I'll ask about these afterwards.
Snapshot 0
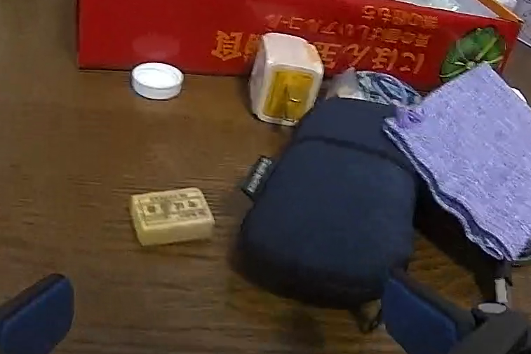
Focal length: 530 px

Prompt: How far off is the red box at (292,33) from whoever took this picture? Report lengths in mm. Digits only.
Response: 325

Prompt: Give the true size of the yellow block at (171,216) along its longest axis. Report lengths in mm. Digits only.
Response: 34

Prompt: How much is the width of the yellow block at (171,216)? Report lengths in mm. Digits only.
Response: 24

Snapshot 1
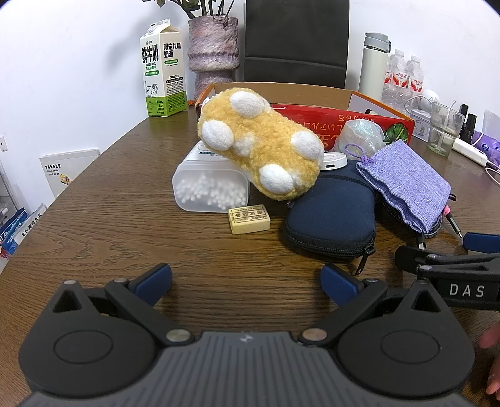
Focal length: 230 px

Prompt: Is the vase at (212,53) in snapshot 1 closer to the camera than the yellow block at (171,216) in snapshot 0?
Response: no

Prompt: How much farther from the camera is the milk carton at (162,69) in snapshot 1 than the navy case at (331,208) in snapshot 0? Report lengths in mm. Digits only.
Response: 203

